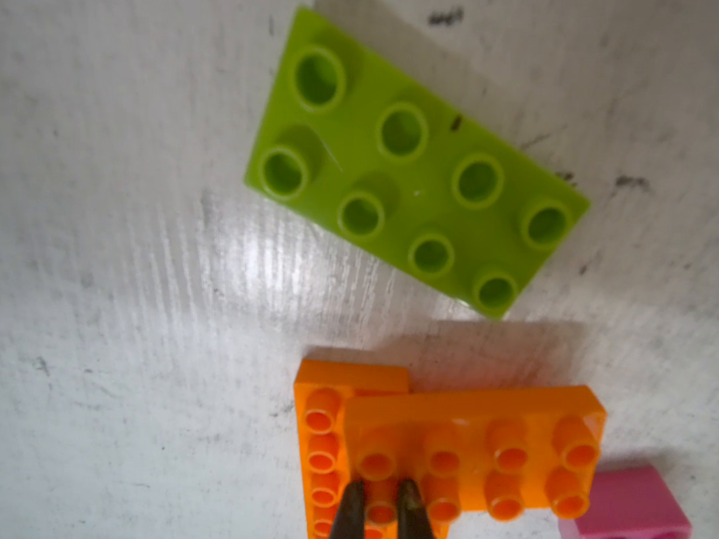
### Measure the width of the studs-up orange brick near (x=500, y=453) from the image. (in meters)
around 0.033 meters

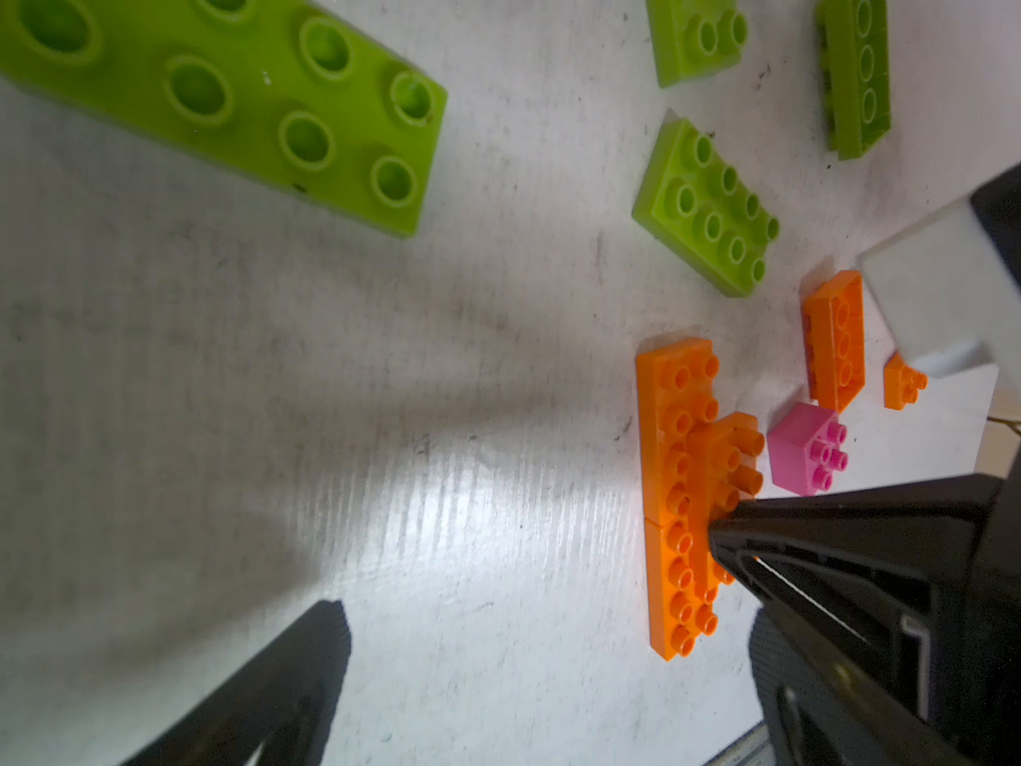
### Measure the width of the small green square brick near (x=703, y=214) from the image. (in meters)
around 0.033 meters

